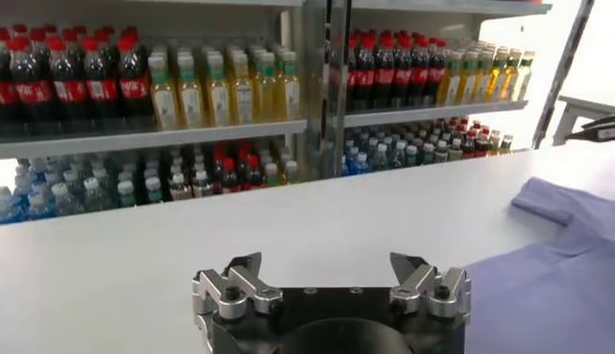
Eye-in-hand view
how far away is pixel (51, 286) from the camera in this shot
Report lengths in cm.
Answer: Close to 29.5 centimeters.
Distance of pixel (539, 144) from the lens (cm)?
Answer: It's roughly 128.0 centimeters from the lens.
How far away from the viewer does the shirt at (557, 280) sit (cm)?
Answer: 32.5 centimeters, roughly.
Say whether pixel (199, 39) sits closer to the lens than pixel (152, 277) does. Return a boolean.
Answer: False
